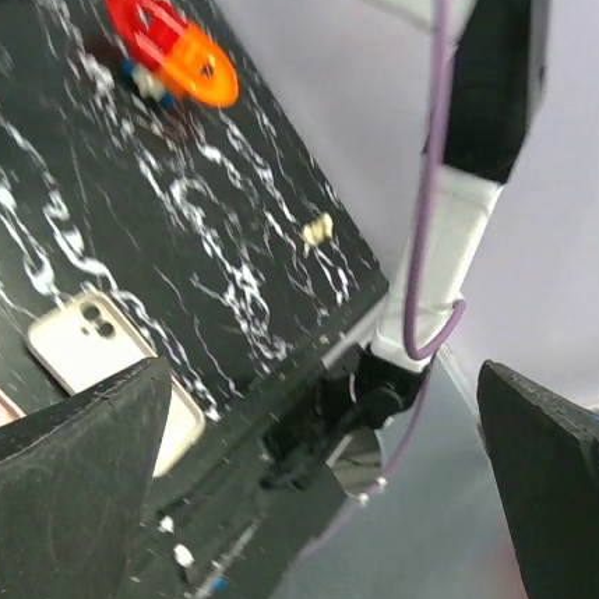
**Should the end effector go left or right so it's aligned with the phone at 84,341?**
left

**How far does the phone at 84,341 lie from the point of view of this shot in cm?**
43.9 cm

